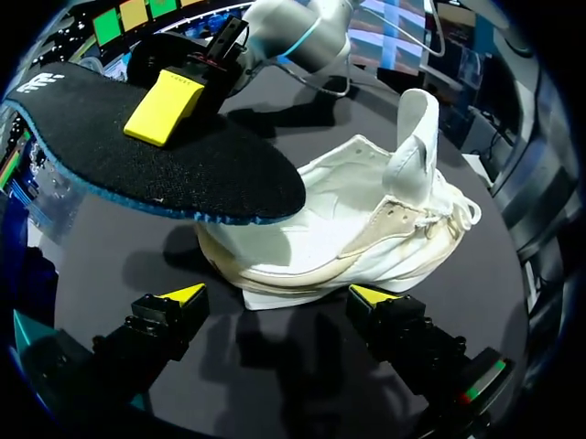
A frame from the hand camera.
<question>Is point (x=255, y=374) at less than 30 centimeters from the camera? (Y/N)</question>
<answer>Y</answer>
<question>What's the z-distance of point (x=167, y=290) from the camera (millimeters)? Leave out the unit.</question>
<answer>188</answer>
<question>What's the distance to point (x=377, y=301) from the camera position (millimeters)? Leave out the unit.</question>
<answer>82</answer>
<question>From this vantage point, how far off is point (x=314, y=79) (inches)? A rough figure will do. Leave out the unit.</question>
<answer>20</answer>
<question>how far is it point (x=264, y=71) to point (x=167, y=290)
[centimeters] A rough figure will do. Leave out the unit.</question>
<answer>79</answer>
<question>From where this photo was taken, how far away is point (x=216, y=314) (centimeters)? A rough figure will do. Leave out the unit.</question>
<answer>17</answer>
